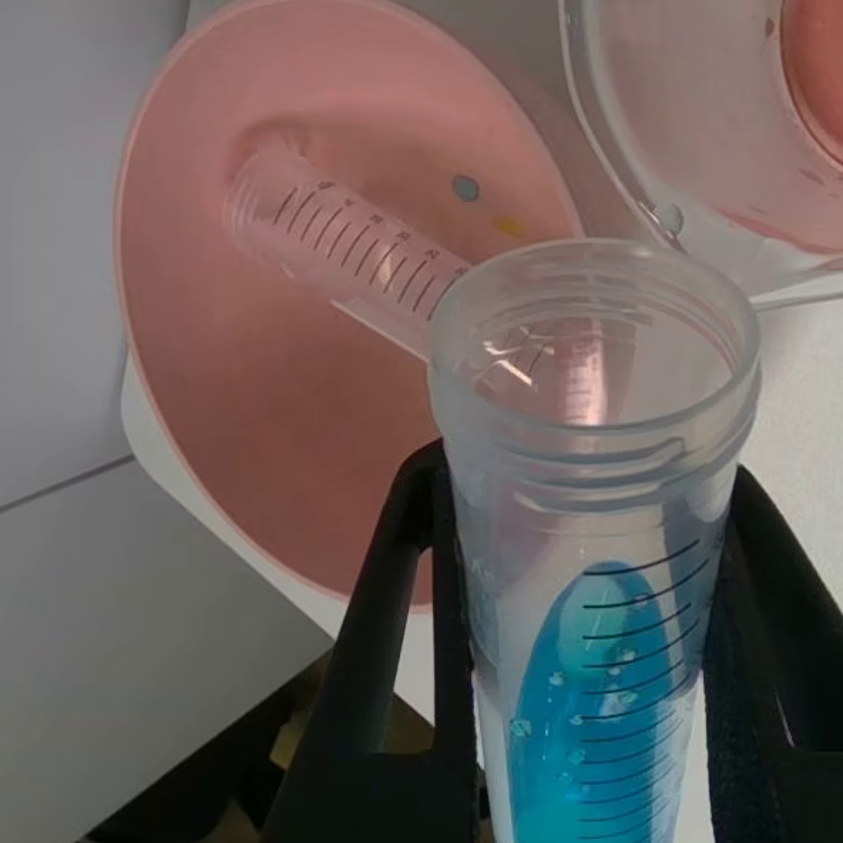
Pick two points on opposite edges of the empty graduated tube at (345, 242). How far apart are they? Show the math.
Real size ≈ 2.7 cm
Endpoints: (316, 289), (371, 203)
Size in the image = sqrt((371 - 316)^2 + (289 - 203)^2) = 102 px
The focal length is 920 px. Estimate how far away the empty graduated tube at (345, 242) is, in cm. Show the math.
Depth = focal length * real size / size in the image = 920 * 2.7 / 102 = 24.4 cm
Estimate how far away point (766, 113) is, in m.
0.215
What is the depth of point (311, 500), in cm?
27.9
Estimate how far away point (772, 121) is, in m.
0.215
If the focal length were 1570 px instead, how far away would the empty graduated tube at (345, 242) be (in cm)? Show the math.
Depth = focal length * real size / size in the image = 1570 * 2.7 / 102 = 41.6 cm
